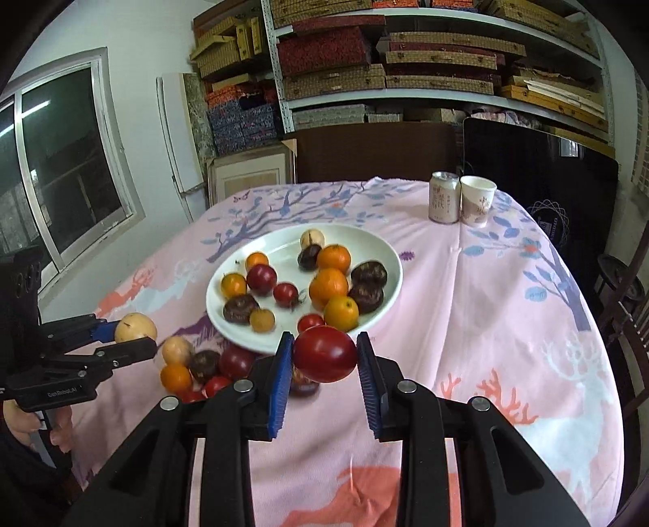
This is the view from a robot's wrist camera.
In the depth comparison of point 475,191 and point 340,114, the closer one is point 475,191.
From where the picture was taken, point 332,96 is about 1029 mm away.
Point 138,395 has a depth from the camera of 219 mm.
